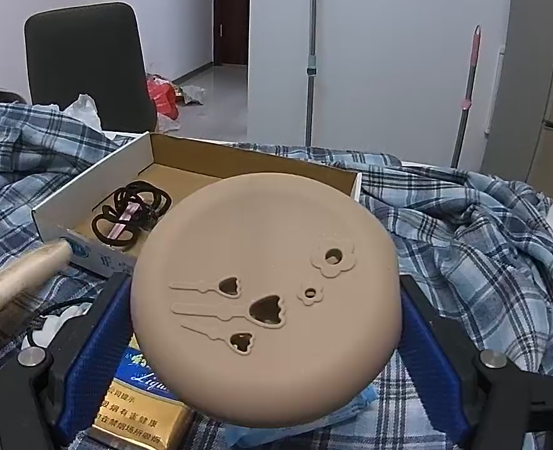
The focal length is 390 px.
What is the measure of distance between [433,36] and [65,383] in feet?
4.664

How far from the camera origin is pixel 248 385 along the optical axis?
0.294 ft

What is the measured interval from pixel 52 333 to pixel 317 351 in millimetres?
189

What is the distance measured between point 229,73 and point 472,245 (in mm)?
3902

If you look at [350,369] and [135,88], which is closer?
[350,369]

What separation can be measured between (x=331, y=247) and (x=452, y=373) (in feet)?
0.168

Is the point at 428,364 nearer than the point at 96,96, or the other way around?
the point at 428,364

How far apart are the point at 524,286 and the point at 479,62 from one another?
4.090 feet

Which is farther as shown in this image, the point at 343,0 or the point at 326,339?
the point at 343,0

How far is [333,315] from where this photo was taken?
3.95 inches

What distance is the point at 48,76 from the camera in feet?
3.042

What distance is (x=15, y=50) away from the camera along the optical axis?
1.518m

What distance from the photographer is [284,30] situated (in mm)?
1282

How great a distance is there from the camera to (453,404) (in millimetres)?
71

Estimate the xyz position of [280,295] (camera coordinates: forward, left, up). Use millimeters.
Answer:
(105, -1, -19)

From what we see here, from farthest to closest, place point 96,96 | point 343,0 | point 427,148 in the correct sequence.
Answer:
point 427,148 > point 343,0 > point 96,96

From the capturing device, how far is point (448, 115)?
4.276ft

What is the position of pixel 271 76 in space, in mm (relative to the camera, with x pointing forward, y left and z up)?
(1390, 16, 560)

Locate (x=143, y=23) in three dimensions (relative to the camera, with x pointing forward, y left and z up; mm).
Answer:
(2596, 1037, 1547)

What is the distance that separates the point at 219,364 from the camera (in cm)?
9.3

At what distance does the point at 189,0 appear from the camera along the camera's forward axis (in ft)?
10.403

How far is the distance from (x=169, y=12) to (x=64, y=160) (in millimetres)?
3144

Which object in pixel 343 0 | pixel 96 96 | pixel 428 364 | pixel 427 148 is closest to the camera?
pixel 428 364
